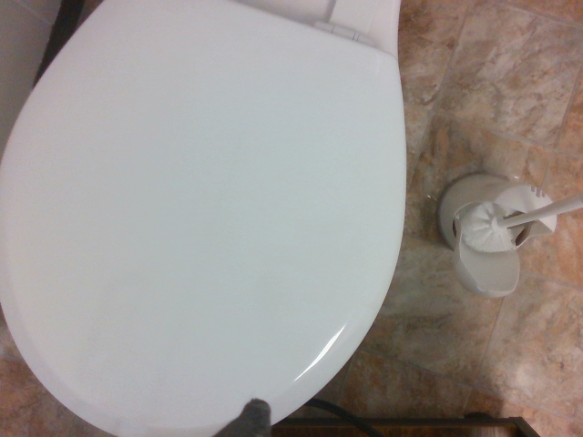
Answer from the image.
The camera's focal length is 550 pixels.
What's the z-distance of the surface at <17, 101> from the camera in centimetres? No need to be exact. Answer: 82 centimetres
